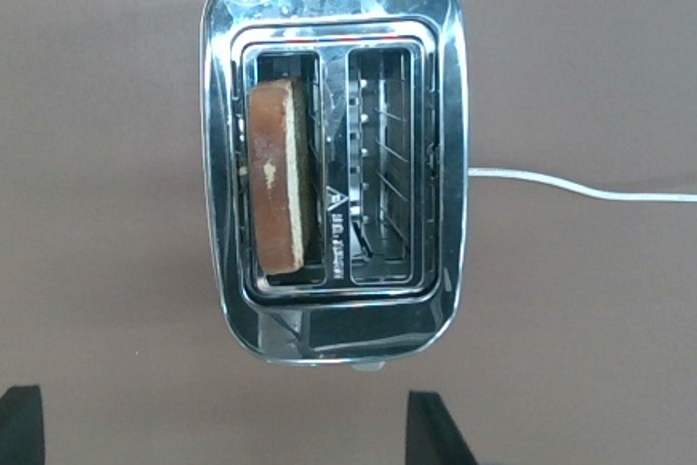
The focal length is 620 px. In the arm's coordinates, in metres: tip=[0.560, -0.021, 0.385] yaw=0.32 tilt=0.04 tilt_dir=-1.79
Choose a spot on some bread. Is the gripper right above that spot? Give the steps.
Bread: pixel (277, 122)
Where the gripper would land: (255, 245)
Offset right in the image ≈ 0.013 m
Offset up in the image ≈ 0.065 m
Image right, in the arm's axes = (cos(yaw), sin(yaw)) = (cos(0.32), sin(0.32)) = (0.949, 0.315)
Image up, in the arm's axes = (-sin(yaw), cos(yaw)) = (-0.315, 0.949)
Move = offset right × image right + offset up × image up = 0.013 × (0.949, 0.315) + 0.065 × (-0.315, 0.949) = (-0.008, 0.066) m
Goal = tip + move = (0.560, -0.021) + (-0.008, 0.066) = (0.552, 0.045) m
Length of the move = √((-0.008)² + 0.066²) = 0.066 m
Lined up (within 0.02 m)? 0.066 ≥ 0.02, so no
